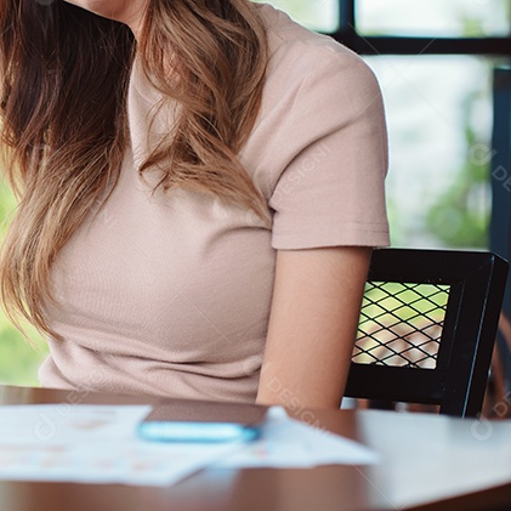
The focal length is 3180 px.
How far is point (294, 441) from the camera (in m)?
2.236
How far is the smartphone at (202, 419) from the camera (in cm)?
229.9
